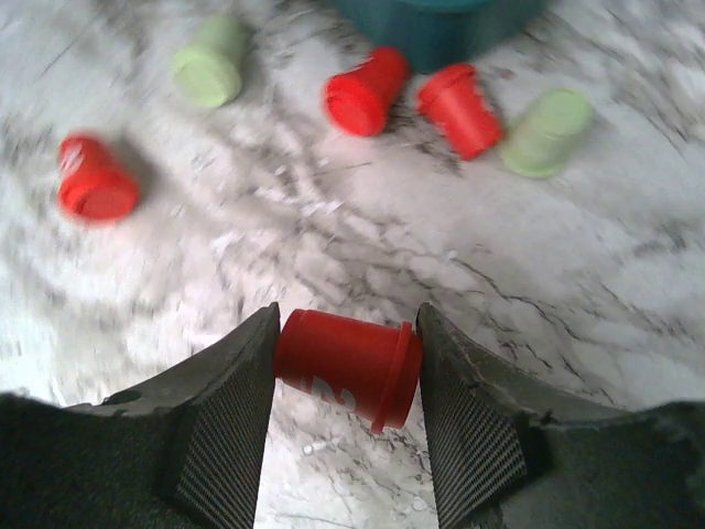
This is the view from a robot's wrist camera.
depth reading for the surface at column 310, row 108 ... 25 cm.
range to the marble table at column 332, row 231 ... 23 cm.
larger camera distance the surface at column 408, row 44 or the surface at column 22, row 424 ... The surface at column 408, row 44.
